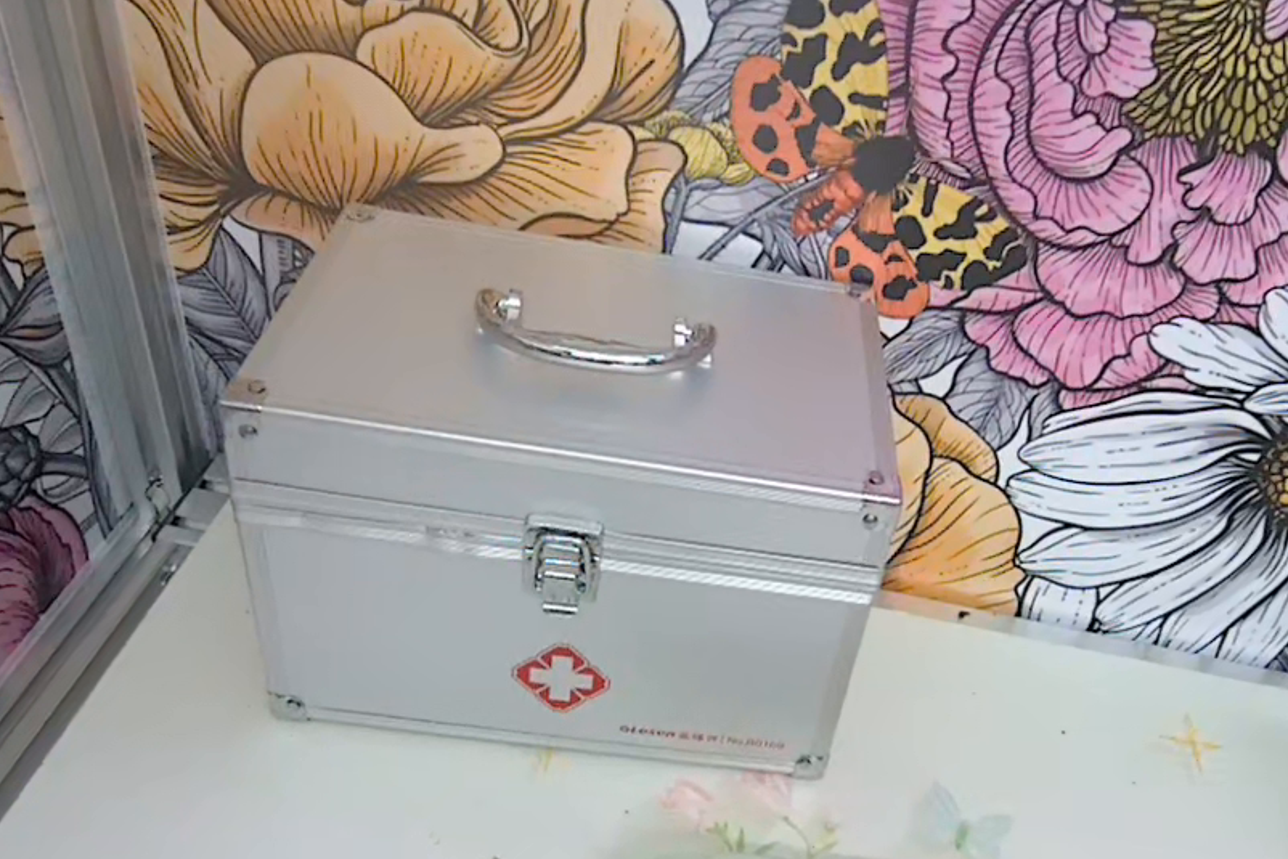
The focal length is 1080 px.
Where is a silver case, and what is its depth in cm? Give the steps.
Location: (424, 458)
Opposite edges: (226, 450), (894, 533)
Apparent size = sqrt((894 - 226)^2 + (533 - 450)^2) = 673 px
Real size ≈ 24.9 cm
Distance from the camera = focal length * real size / apparent size = 1080 * 24.9 / 673 = 40.0 cm
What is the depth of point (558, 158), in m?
0.506
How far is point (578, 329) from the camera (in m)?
0.450
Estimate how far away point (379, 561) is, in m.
0.427
